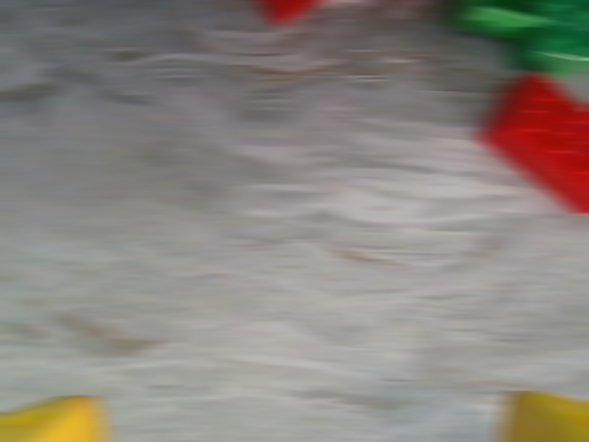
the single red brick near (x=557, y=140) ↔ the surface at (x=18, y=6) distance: 217 mm.
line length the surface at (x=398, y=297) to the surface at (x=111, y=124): 132 mm.
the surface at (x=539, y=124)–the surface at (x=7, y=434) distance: 215 mm.
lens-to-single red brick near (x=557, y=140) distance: 215 mm.
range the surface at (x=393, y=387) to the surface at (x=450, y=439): 34 mm.
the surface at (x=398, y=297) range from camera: 212 mm.
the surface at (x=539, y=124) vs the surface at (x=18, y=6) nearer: The surface at (x=18, y=6).
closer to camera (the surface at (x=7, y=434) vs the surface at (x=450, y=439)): The surface at (x=7, y=434).
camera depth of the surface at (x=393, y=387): 207 mm.
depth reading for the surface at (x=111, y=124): 189 mm.
